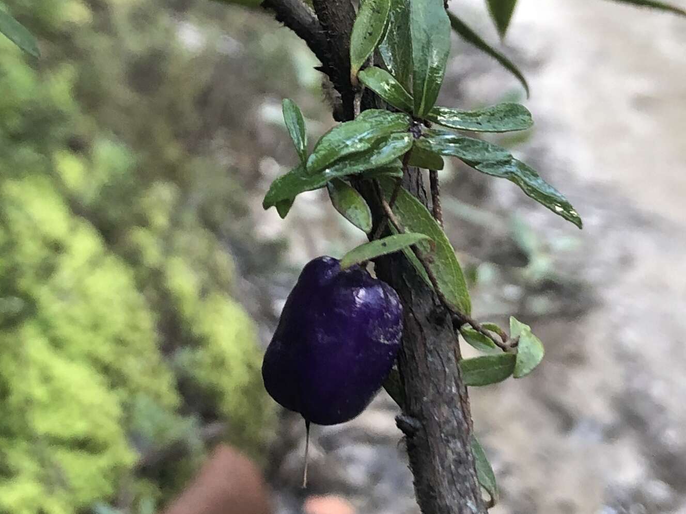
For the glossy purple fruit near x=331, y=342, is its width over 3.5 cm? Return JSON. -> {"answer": false}
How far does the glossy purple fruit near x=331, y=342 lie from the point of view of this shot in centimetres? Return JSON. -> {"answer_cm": 14.9}
